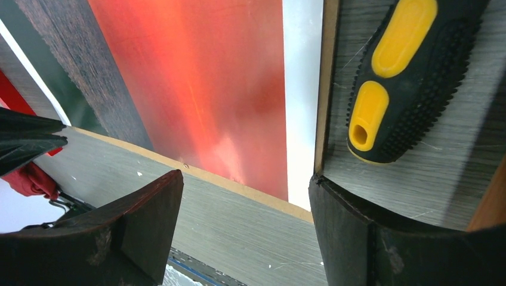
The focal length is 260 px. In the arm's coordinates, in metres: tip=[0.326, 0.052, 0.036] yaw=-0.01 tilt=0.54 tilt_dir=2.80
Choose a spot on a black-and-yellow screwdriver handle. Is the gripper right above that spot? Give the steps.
Black-and-yellow screwdriver handle: at (413, 65)
Going straight down, the gripper lands at: (261, 156)
Error right in the picture: about 0.058 m
Error up in the picture: about 0.082 m
Picture right, in the arm's axes = (cos(yaw), sin(yaw)) = (cos(-0.01), sin(-0.01)) = (1.000, -0.010)
Picture up, in the arm's axes = (-sin(yaw), cos(yaw)) = (0.010, 1.000)
Move = error right * picture right + error up * picture up = 0.058 * (1.000, -0.010) + 0.082 * (0.010, 1.000) = (0.059, 0.081) m
Goal = tip + move = (0.326, 0.052) + (0.059, 0.081) = (0.385, 0.133) m
Distance to move = sqrt(0.059^2 + 0.081^2) = 0.100 m
Lined up (within 0.02 m)? 0.100 >= 0.02, so no
